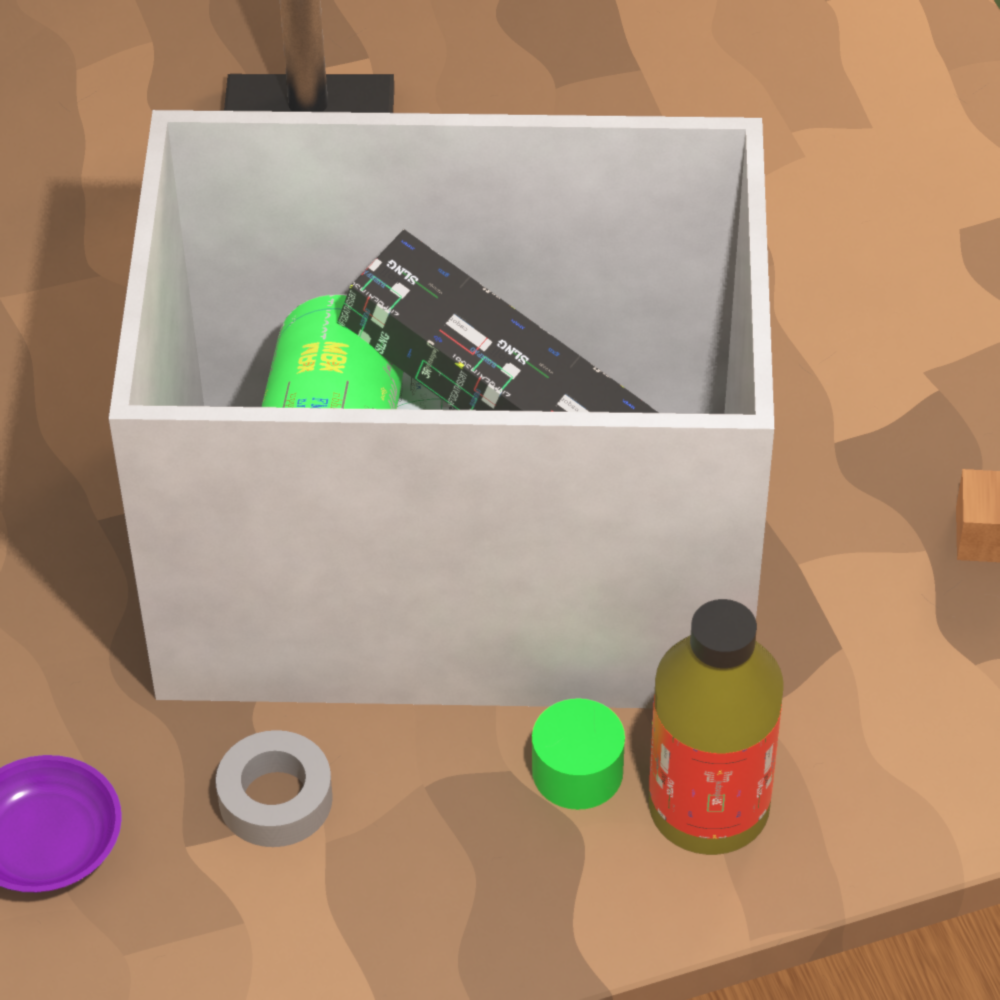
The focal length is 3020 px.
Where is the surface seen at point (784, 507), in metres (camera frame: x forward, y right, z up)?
(1.612, 0.152, -0.004)

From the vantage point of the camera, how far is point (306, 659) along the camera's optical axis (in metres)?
1.51

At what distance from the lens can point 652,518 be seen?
141.1cm

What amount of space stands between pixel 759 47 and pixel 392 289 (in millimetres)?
445

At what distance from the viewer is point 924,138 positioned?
1.79 metres

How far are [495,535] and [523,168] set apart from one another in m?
0.20

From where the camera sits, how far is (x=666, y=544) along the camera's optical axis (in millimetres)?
1426

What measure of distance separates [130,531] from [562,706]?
233mm

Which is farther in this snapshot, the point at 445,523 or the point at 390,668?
the point at 390,668

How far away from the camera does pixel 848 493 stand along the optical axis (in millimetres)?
1618

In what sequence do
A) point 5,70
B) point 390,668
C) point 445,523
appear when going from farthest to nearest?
point 5,70, point 390,668, point 445,523

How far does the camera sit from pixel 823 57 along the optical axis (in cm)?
183.1

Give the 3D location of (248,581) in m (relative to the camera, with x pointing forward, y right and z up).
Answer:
(1.457, -0.121, -0.039)

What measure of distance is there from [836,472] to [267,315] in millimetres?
316

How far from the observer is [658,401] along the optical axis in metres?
1.64

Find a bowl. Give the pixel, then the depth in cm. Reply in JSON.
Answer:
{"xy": [54, 822], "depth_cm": 148.6}

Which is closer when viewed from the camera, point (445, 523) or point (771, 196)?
point (445, 523)

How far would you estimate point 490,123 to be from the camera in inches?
58.40

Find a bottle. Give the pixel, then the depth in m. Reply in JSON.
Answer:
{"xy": [715, 733], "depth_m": 1.396}
